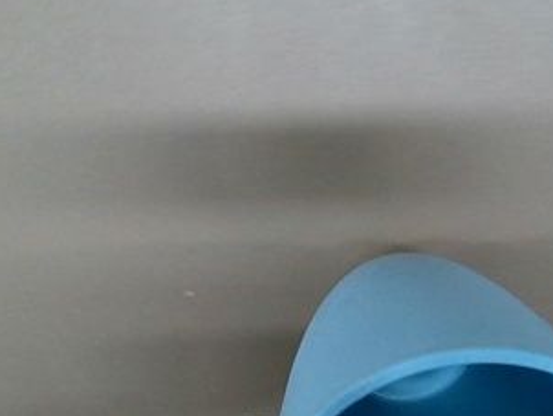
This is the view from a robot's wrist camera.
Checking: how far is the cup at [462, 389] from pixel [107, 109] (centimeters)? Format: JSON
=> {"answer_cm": 15.6}
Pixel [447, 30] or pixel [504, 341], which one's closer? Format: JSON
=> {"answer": "pixel [504, 341]"}
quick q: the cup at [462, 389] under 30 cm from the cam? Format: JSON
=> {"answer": true}
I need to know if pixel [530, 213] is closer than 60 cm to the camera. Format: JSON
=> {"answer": true}
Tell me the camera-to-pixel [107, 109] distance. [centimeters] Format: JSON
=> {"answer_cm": 25.4}
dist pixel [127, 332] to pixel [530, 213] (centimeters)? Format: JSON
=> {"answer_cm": 15.5}
